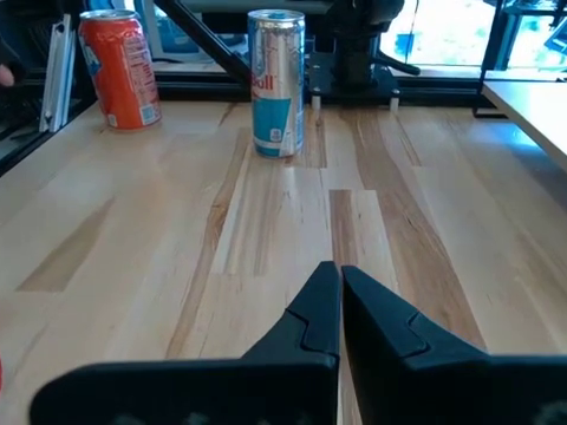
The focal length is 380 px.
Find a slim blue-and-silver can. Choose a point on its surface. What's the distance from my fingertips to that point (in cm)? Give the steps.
Where the fingertips would meet: at (347, 278), depth: about 10.9 cm
Slim blue-and-silver can: at (275, 25), depth: about 33.3 cm
Ahead = object depth - fingertip depth = 33.3 - 10.9 = 22.4 cm
Right of the fingertips: about -4.1 cm
Down from the fingertips: about -18.3 cm
Distance = sqrt(ahead^2 + right^2 + down^2) = sqrt(22.4^2 + (-4.1)^2 + (-18.3)^2) = 29.2 cm
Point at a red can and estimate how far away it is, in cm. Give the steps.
Pixel: (110, 31)
Edge pixels: (91, 75), (151, 60)
Span in the image = sqrt((151 - 91)^2 + (75 - 60)^2) = 62 px
Actual span: about 6.4 cm
Distance from the camera = focal length * actual span / span in the image = 380 * 6.4 / 62 = 39.2 cm
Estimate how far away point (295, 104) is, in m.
0.378
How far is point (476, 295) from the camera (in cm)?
25.9
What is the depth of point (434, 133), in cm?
46.8
